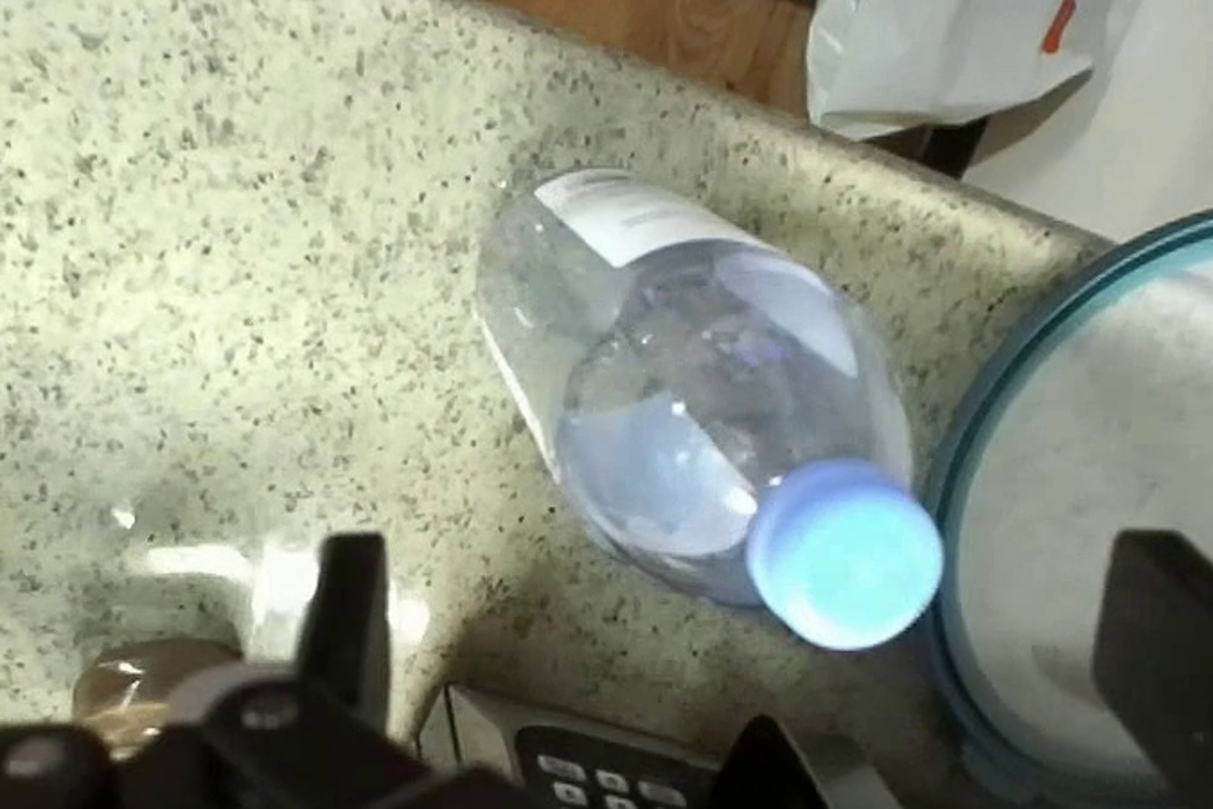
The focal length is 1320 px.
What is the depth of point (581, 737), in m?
0.47
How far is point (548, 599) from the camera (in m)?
0.50
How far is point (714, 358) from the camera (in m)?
0.27
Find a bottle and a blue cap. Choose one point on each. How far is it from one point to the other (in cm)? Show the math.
Bottle: at (694, 371), depth ≈ 27.4 cm
Blue cap: at (847, 560), depth ≈ 23.0 cm
Difference in the image plane ≈ 4.1 cm
Depth difference = 27.4 − 23.0 = 4.4 cm
Straight-line distance = √(difference in the image plane² + depth difference²) = √(4.1² + 4.4²) = 6.0 cm
